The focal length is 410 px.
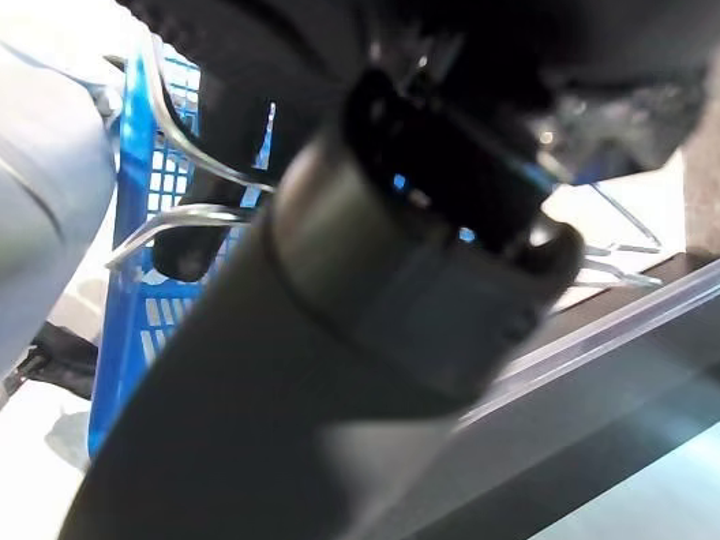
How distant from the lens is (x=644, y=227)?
72.8cm

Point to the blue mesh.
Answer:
(143,319)

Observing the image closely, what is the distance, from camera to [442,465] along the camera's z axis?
1.918 ft

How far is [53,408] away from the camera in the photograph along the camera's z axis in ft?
1.789

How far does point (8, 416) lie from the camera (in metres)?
0.538

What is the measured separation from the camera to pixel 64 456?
1.850ft

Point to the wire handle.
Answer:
(177, 216)

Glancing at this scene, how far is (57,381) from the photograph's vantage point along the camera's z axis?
21.10 inches

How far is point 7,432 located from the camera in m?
0.542

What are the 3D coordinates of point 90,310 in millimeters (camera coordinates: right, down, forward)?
(-332, 50, 534)

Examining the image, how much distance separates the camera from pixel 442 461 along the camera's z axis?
58.3 cm
